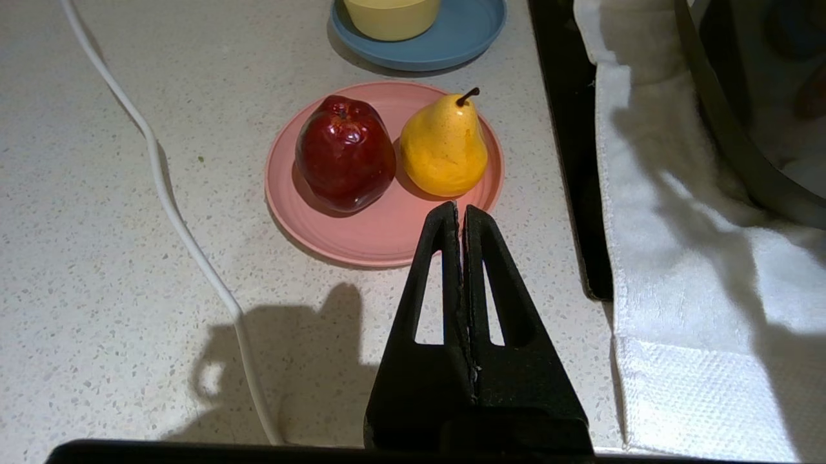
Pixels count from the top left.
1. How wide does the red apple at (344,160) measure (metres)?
About 0.074 m.
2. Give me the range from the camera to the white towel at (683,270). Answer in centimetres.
About 31.5 cm.
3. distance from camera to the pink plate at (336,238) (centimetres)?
About 33.1 cm.
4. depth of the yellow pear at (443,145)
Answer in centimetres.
About 30.3 cm.
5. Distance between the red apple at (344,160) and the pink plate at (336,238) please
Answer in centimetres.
About 7.0 cm.
